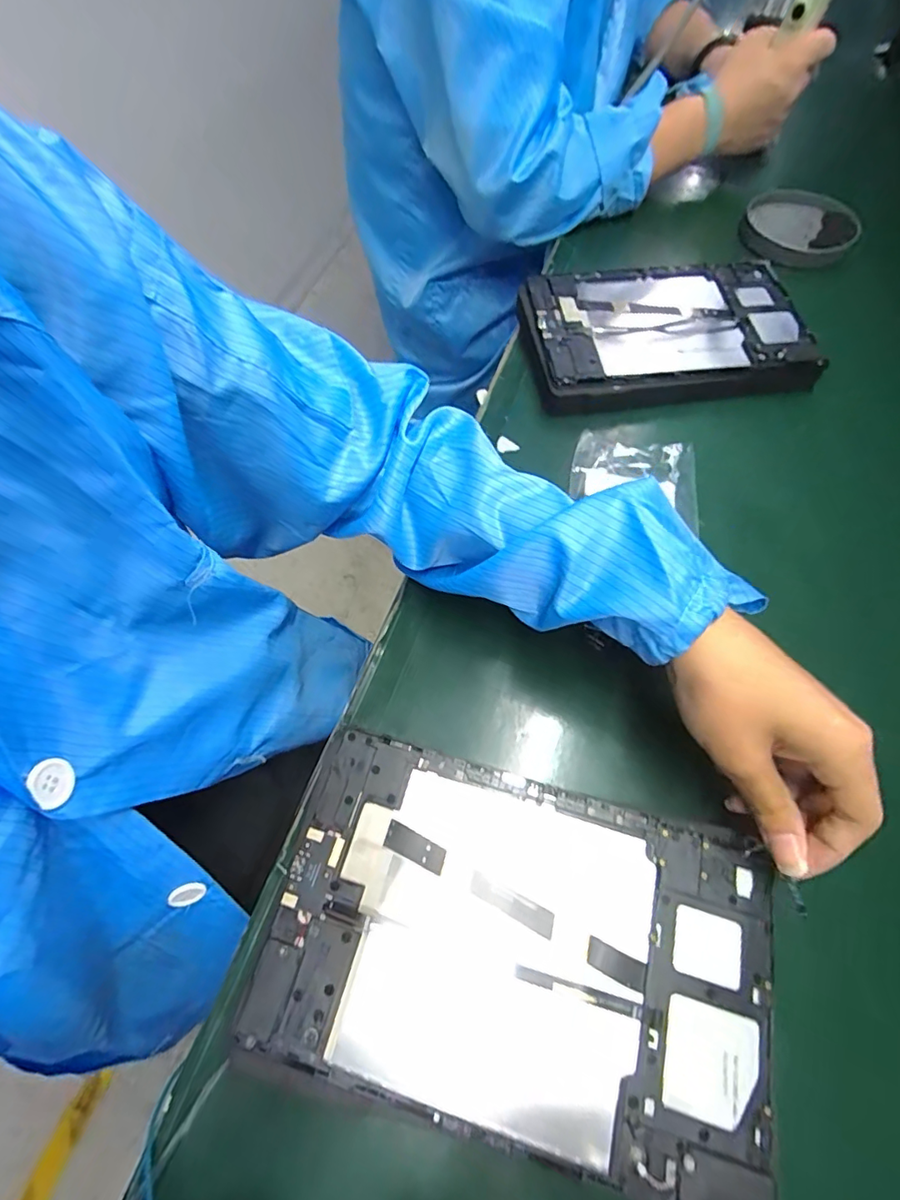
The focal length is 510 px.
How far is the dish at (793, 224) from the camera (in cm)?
55.6
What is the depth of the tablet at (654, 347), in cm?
47.2
